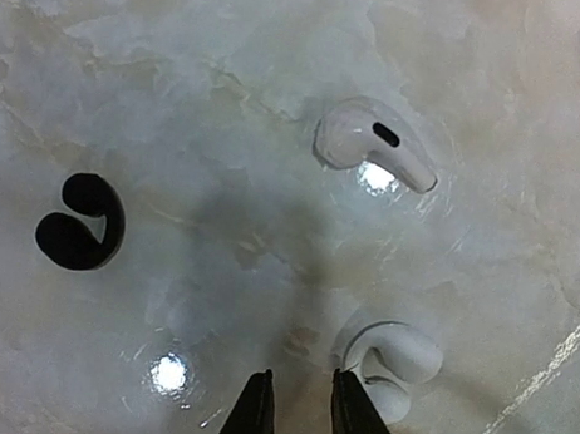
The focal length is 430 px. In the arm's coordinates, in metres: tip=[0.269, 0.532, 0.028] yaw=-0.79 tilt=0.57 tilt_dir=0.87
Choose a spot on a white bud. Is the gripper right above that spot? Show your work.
White bud: pixel (389, 360)
Spot straight below the gripper: (305, 370)
Gap right in the picture ≈ 0.023 m
Gap up in the picture ≈ 0.002 m
Picture right, in the arm's axes = (cos(yaw), sin(yaw)) = (cos(-0.79), sin(-0.79)) = (0.704, -0.710)
Picture up, in the arm's axes = (-sin(yaw), cos(yaw)) = (0.710, 0.704)
Move = gap right × picture right + gap up × picture up = 0.023 × (0.704, -0.710) + 0.002 × (0.710, 0.704) = (0.018, -0.015) m
New position = tip + move = (0.269, 0.532) + (0.018, -0.015) = (0.287, 0.517) m
Distance to move = √(0.018² + (-0.015)²) = 0.023 m
Lined up (within 0.02 m)? 0.023 ≥ 0.02, so no
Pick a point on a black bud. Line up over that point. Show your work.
Black bud: pixel (82, 221)
Spot straight below the gripper: (305, 370)
Gap right in the picture ≈ -0.065 m
Gap up in the picture ≈ 0.041 m
Picture right, in the arm's axes = (cos(yaw), sin(yaw)) = (cos(-0.79), sin(-0.79)) = (0.704, -0.710)
Picture up, in the arm's axes = (-sin(yaw), cos(yaw)) = (0.710, 0.704)
Move = gap right × picture right + gap up × picture up = -0.065 × (0.704, -0.710) + 0.041 × (0.710, 0.704) = (-0.017, 0.075) m
New position = tip + move = (0.269, 0.532) + (-0.017, 0.075) = (0.252, 0.607) m
Distance to move = √((-0.017)² + 0.075²) = 0.077 m
Lined up already (within 0.02 m)? 0.077 ≥ 0.02, so no
